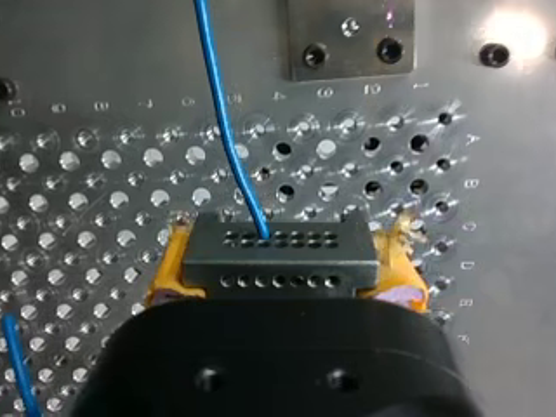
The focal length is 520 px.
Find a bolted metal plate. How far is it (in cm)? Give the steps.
Pixel: (351, 40)
Edge pixels: (289, 40), (412, 40)
Apparent size = 412 - 289 = 123 px
Real size ≈ 5.0 cm
Depth = focal length × real size / apparent size = 520 × 5.0 / 123 = 21.1 cm
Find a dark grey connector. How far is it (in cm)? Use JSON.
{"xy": [277, 237], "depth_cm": 12.2}
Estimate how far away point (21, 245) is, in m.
0.263
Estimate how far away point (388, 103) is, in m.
0.223
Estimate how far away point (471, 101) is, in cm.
22.0
